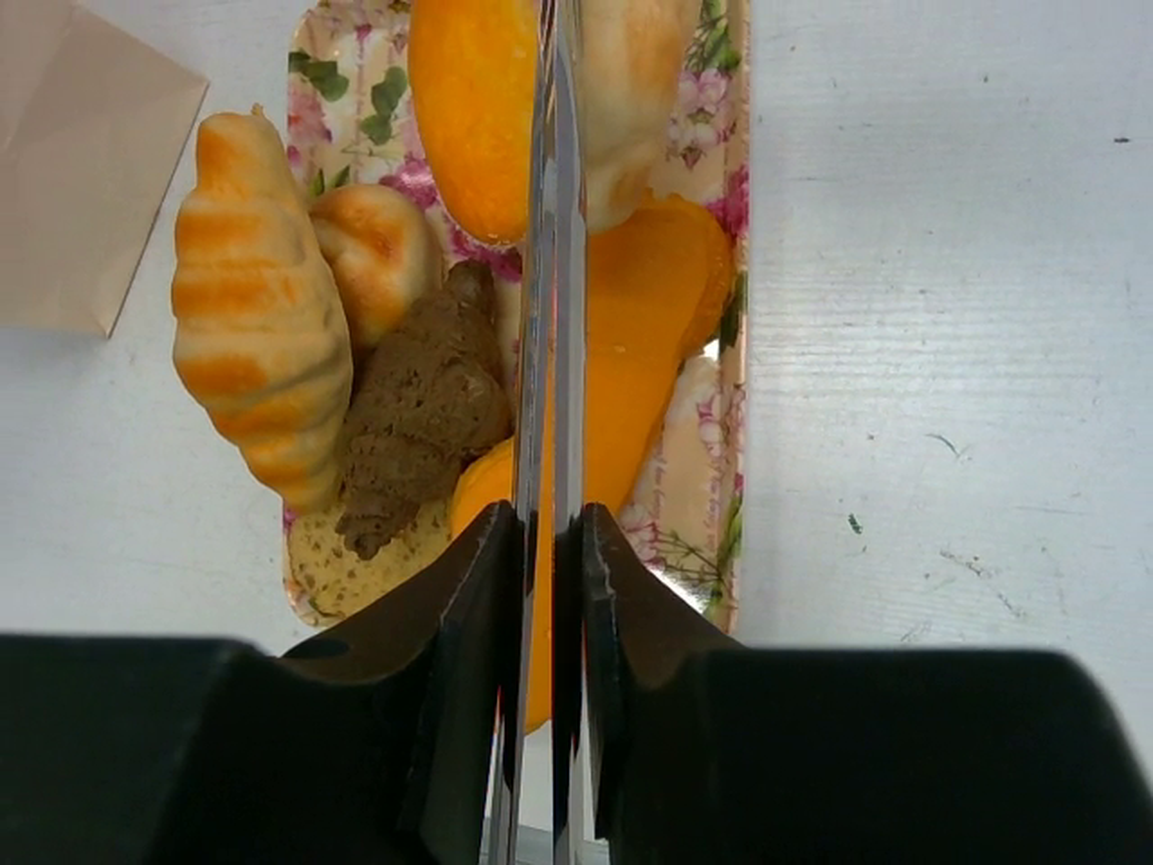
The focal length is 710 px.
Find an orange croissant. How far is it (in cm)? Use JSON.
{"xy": [262, 355], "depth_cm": 24.3}
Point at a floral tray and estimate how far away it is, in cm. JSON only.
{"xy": [350, 107], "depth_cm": 33.9}
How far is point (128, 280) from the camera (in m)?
0.372
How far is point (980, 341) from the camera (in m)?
0.264
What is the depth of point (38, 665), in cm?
3.4
